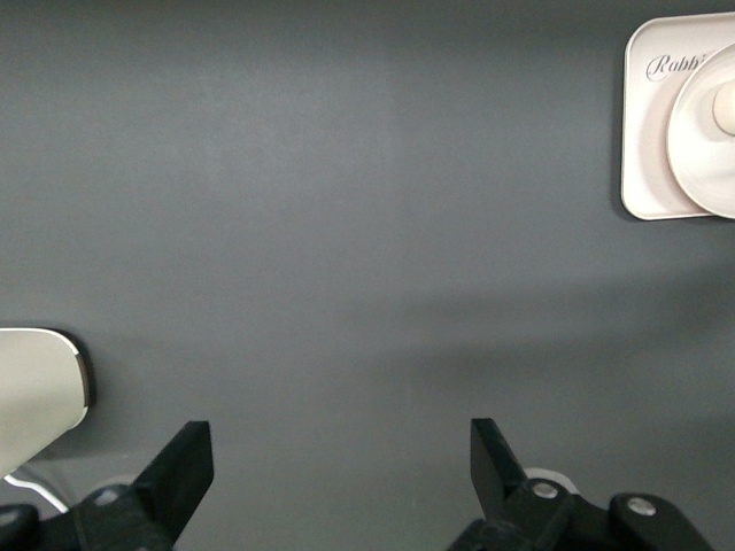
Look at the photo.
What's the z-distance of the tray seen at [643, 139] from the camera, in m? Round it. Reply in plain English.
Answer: The distance from the camera to the tray seen at [643, 139] is 0.51 metres.
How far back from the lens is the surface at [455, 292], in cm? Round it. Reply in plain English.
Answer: The range from the camera to the surface at [455, 292] is 55 centimetres.
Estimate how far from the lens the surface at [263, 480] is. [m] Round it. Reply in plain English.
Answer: Seen from the camera, the surface at [263, 480] lies at a depth of 0.59 metres.
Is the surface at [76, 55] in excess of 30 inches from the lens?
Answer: no
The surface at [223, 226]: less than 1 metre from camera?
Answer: yes
